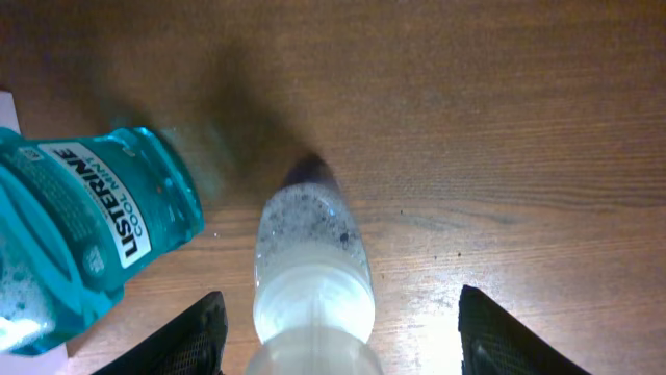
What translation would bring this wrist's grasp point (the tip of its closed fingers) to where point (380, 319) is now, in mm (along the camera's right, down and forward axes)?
(38, 63, 155)

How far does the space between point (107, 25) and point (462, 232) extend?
27.2 cm

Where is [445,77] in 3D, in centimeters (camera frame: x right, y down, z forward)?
(7.7, -7.2, 22.4)

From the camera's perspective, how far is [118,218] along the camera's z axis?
0.138 metres

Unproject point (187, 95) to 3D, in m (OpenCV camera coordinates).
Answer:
(-0.092, -0.059, 0.218)

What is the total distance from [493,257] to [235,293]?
0.189m

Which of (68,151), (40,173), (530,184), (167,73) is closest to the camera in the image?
(40,173)

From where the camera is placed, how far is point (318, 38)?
216mm

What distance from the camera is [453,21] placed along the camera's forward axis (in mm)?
218

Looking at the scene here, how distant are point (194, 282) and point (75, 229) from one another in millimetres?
135

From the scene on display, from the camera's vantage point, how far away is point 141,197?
16.0 cm

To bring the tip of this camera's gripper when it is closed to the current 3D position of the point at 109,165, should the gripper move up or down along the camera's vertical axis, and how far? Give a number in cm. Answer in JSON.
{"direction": "up", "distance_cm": 4.5}

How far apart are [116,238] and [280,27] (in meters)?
0.156

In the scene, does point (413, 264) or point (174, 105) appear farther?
point (413, 264)

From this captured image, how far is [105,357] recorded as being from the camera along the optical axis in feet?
0.803

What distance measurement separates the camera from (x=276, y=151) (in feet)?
0.743

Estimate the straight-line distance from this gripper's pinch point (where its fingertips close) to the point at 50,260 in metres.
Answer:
0.087

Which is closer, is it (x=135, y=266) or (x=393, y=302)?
(x=135, y=266)

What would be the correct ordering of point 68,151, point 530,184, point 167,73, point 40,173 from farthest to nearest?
point 530,184, point 167,73, point 68,151, point 40,173

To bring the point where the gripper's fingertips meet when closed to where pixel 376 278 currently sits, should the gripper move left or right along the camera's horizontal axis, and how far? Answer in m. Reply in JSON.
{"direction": "right", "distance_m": 0.034}

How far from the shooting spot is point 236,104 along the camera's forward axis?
220 millimetres

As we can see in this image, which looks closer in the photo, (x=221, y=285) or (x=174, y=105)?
(x=174, y=105)

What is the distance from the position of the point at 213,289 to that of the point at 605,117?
0.300 meters

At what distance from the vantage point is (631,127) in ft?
0.769

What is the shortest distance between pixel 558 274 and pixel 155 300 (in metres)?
0.296

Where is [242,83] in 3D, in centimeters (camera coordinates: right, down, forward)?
(-5.6, -6.6, 21.9)

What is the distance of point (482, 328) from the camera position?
0.079 metres
